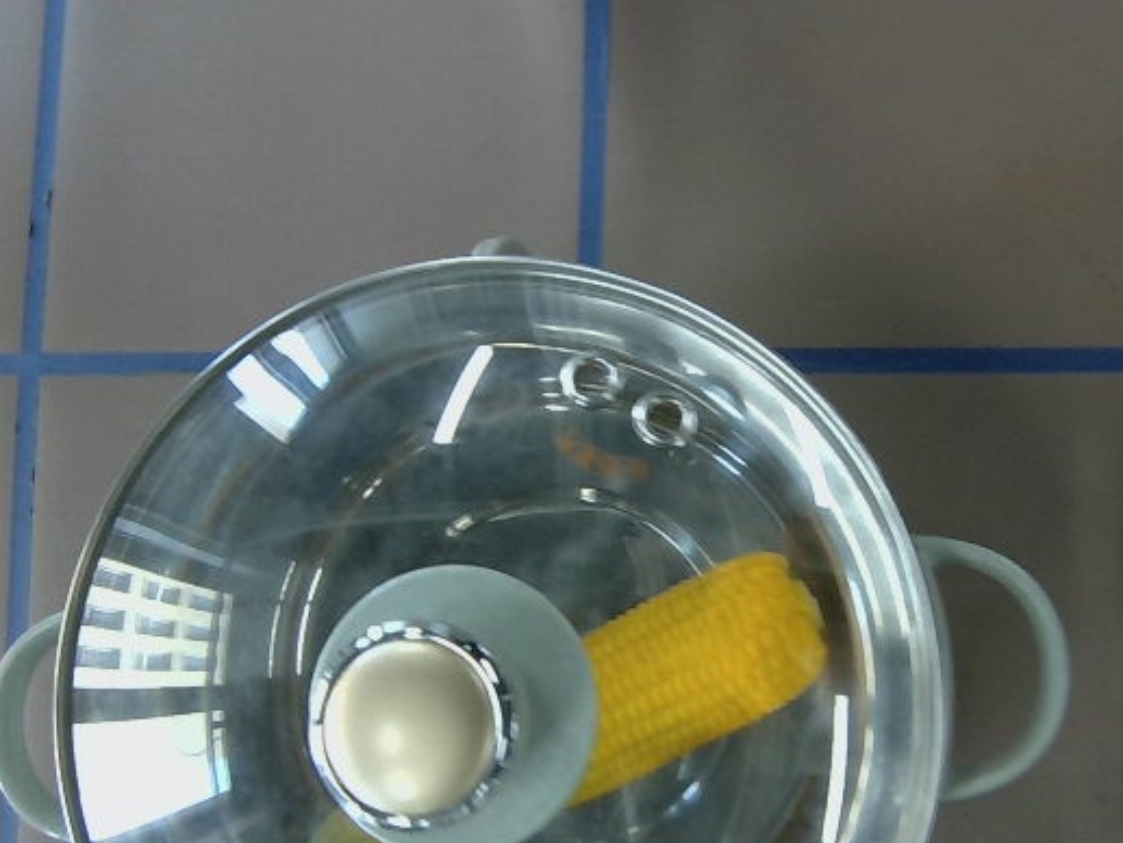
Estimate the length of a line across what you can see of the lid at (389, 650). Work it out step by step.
Physical size ≈ 23.9 cm
Endpoints: (61, 650), (937, 650)
Apparent size = 937 − 61 = 876 px
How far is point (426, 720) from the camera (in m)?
0.210
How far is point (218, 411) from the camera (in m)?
0.281
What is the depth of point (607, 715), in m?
0.304
